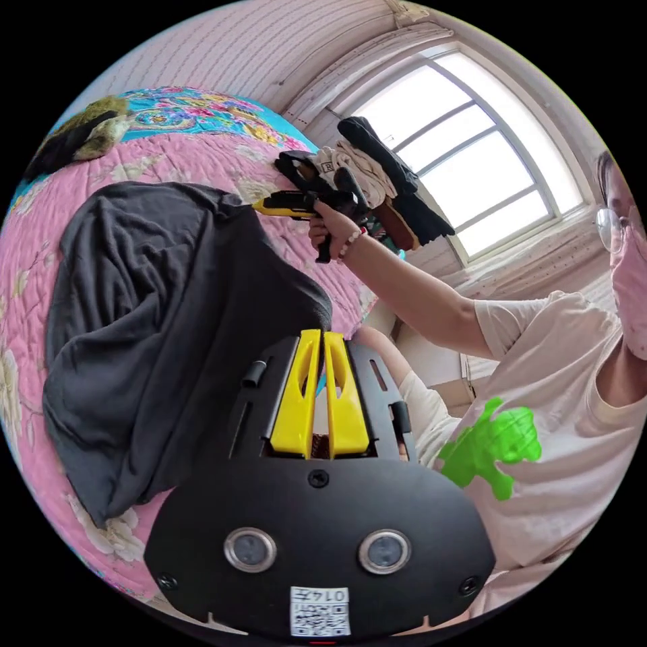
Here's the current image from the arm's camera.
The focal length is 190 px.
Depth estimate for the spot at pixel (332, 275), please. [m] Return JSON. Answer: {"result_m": 0.461}
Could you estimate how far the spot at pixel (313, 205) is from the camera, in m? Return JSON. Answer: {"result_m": 0.271}
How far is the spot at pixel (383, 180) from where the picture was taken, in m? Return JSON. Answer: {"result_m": 0.510}
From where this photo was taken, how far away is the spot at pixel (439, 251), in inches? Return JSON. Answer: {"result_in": 54.0}
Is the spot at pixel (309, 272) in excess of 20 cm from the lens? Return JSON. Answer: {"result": true}
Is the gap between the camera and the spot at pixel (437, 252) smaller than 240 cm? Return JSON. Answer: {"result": true}
